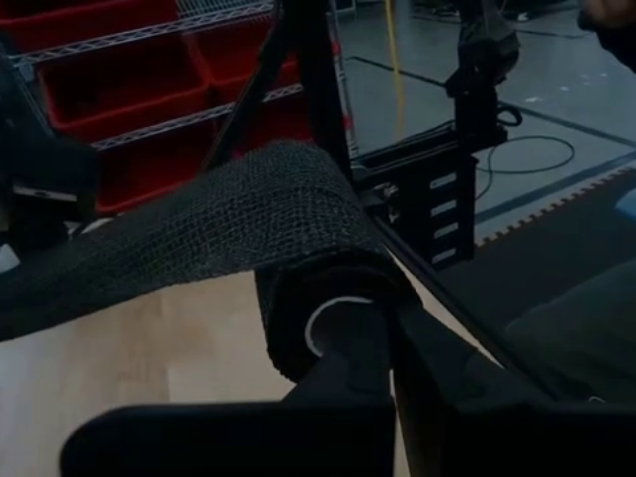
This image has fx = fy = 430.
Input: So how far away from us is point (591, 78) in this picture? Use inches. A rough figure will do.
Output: 119in
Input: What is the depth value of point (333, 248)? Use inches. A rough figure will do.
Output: 4in
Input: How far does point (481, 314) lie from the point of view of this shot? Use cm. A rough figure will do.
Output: 37cm
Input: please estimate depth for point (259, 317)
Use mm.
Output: 433mm
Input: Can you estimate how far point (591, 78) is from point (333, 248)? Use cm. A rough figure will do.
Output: 376cm
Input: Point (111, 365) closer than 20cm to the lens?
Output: no
